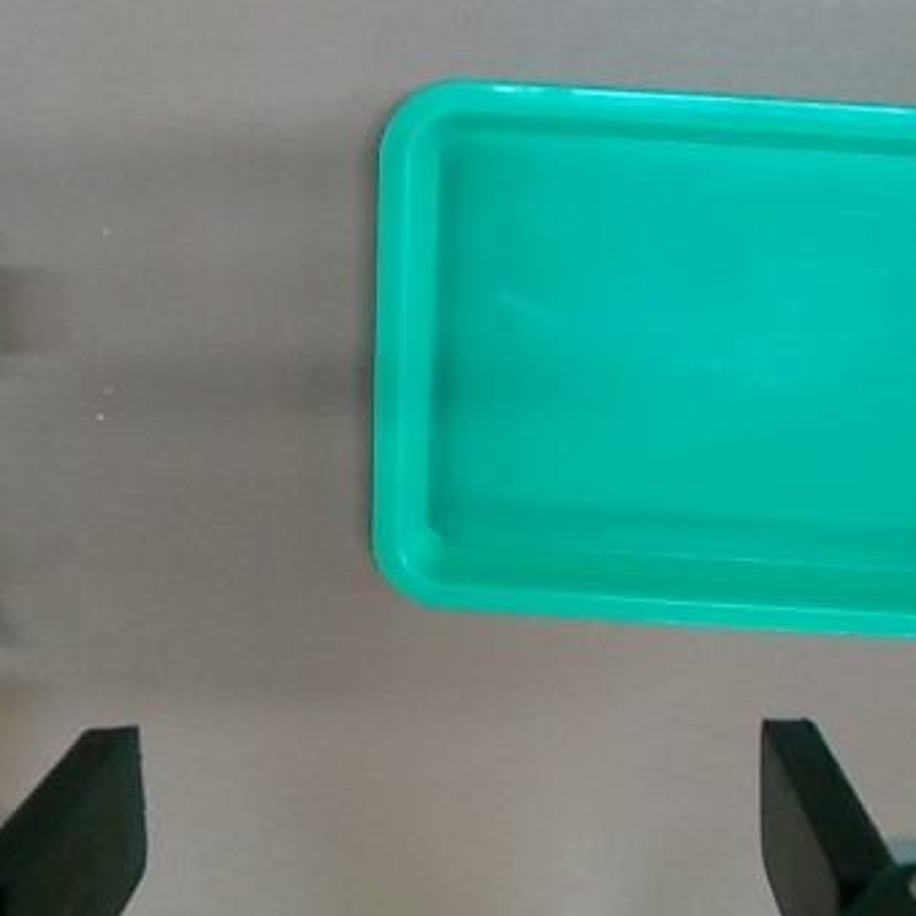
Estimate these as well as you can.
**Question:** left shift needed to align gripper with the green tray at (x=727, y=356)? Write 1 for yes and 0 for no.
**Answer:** 0

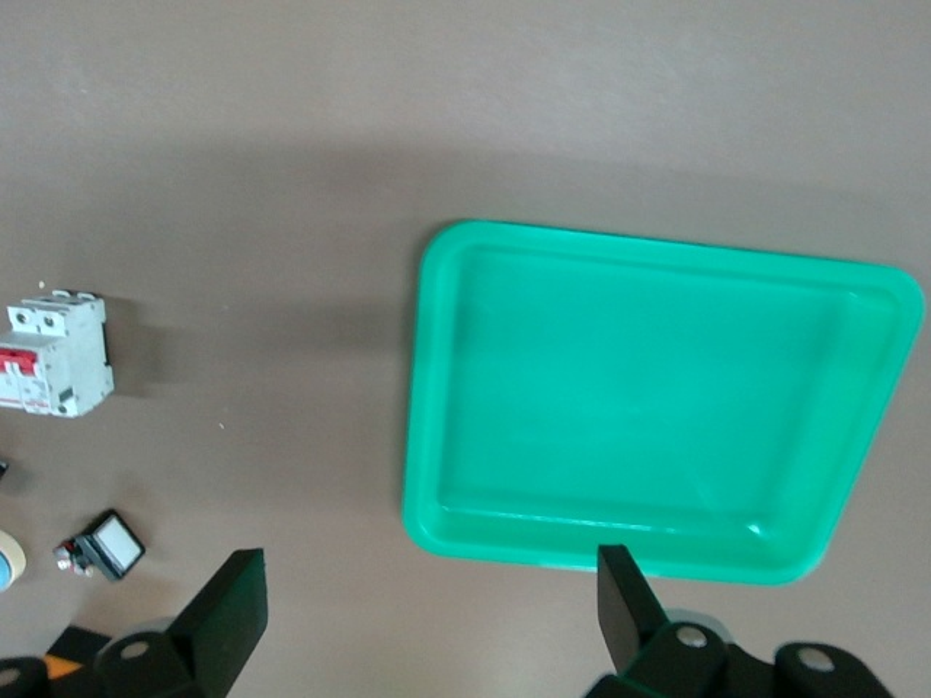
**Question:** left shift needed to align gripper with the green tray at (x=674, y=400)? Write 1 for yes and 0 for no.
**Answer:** 0

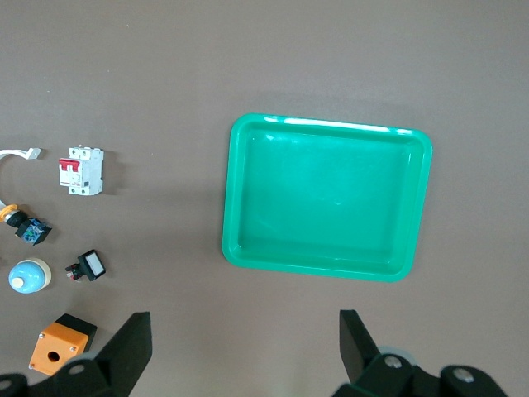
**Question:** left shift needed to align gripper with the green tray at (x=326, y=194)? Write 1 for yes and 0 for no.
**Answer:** 0

